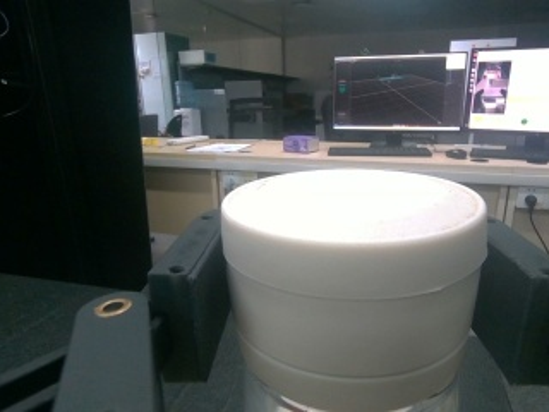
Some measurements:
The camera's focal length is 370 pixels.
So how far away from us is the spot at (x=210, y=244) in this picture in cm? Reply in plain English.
Looks like 8.1 cm.

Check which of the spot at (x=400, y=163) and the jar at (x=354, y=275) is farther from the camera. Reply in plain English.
Farther: the spot at (x=400, y=163)

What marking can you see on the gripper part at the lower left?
A brass-coloured ring around a hole

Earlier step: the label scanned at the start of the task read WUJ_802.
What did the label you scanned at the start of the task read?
WUJ_802

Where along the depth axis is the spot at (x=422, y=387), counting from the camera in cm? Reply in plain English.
Somewhere near 6.5 cm.

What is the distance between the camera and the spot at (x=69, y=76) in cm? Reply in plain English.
The depth is 125.8 cm.

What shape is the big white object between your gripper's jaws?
It is a short, wide cylinder with a flat top.

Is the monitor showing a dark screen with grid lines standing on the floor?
No, it's on the desk.

